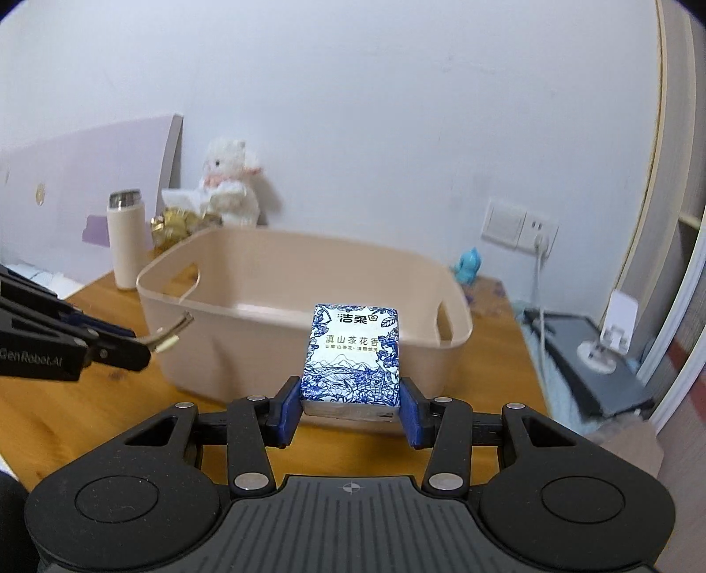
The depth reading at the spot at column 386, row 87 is 57.4 centimeters.
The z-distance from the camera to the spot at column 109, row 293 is 43.2 centimeters.
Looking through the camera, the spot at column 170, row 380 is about 28.6 centimeters away.
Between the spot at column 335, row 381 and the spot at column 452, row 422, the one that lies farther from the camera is the spot at column 335, row 381.
